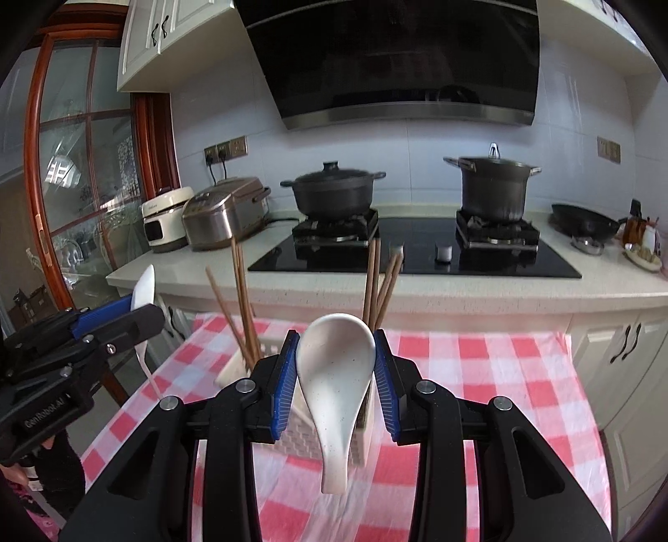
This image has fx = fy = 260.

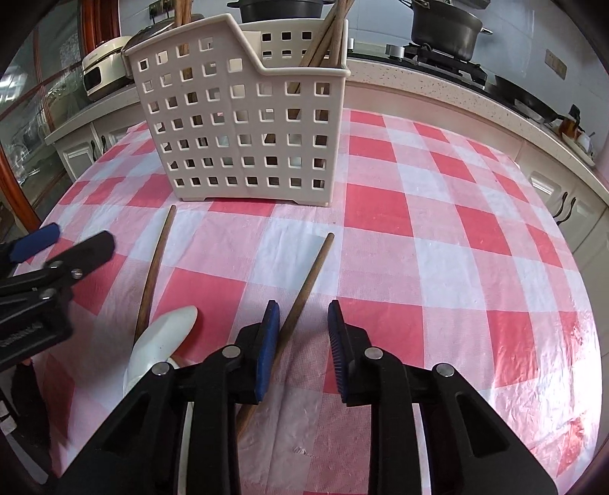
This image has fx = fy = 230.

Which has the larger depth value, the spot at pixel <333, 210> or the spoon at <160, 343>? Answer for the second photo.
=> The spot at pixel <333, 210> is deeper.
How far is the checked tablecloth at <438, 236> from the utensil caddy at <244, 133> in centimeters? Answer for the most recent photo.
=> Straight line: 17 centimetres.
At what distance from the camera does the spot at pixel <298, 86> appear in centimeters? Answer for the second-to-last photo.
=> That's 68 centimetres.
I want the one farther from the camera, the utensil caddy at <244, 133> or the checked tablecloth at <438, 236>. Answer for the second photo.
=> The farther one is the checked tablecloth.
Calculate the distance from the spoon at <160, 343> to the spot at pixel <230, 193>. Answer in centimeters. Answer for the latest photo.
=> Looks like 13 centimetres.
